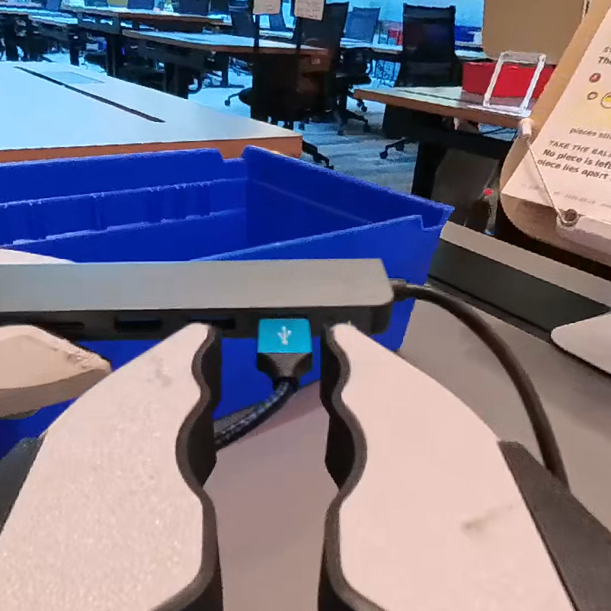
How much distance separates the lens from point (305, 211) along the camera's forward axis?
490mm

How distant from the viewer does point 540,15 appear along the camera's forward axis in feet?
6.212

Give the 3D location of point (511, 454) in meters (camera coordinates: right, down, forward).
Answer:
(0.030, 0.023, 0.091)

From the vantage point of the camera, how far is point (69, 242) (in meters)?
0.441

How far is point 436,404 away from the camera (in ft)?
0.336

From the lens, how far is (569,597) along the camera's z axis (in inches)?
2.72

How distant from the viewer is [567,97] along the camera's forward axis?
1.382ft

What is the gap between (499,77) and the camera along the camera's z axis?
2.133m

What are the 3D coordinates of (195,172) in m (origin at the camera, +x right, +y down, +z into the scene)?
(-0.090, -0.103, 0.502)

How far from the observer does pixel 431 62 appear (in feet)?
15.029

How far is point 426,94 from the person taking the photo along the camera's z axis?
7.780 feet
